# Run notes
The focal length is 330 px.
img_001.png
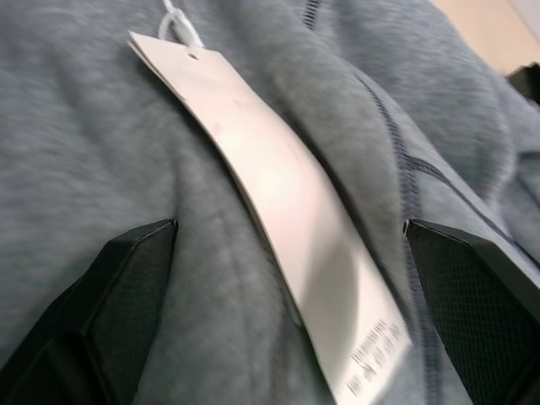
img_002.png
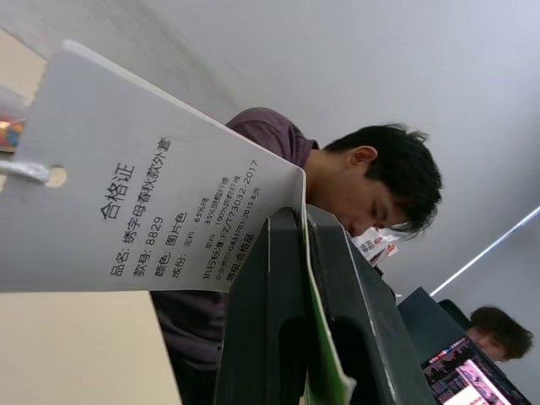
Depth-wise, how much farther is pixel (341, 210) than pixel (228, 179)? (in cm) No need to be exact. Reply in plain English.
Relative to pixel (228, 179), pixel (341, 210) is further back by 57 centimetres.
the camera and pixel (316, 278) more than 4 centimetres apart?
yes
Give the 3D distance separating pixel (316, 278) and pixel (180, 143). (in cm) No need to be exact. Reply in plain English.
In the real scene, pixel (316, 278) and pixel (180, 143) are separated by 4 centimetres, point to point.
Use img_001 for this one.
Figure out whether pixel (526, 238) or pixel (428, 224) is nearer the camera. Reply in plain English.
Between pixel (428, 224) and pixel (526, 238), the one more in the foreground is pixel (428, 224).
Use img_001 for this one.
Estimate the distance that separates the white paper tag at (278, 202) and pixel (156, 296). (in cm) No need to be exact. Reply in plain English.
The segment joining the white paper tag at (278, 202) and pixel (156, 296) has a length of 4 centimetres.
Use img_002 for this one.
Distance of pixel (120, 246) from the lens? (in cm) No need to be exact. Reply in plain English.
Pixel (120, 246) sits 7 centimetres from the camera.
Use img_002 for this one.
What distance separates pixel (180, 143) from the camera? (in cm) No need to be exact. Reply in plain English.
Pixel (180, 143) is at a depth of 7 centimetres.
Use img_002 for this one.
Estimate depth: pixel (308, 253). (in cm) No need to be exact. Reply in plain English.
The distance between the lens and pixel (308, 253) is 7 centimetres.
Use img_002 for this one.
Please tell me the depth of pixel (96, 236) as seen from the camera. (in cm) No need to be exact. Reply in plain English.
Pixel (96, 236) lies at roughly 7 centimetres from the camera.
